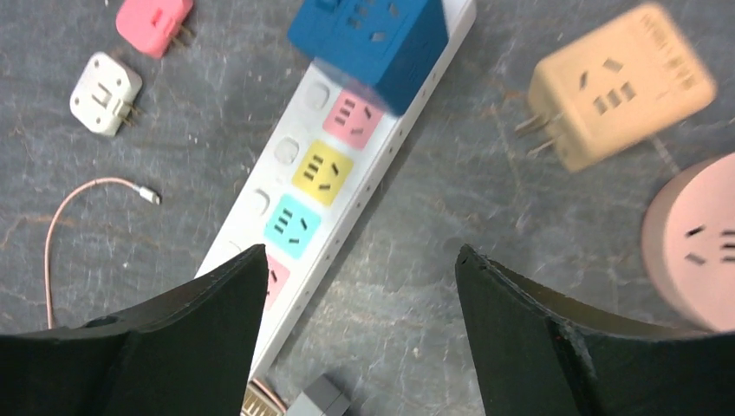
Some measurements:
Q1. would the pink round socket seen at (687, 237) travel farther from the camera or closer to it on its way to the pink plug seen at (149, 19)?
a) farther
b) closer
A1. a) farther

Q2. which way should the gripper go, right or left, to give the pink plug more room?
a) left
b) right
A2. b) right

Q3. The pink round socket is the target. Which way does the pink plug have to move in the image to reach it, right or left?
a) left
b) right
A3. b) right

Q4. Should the pink plug go down or up in the frame in order to reach the pink round socket?
a) down
b) up
A4. a) down

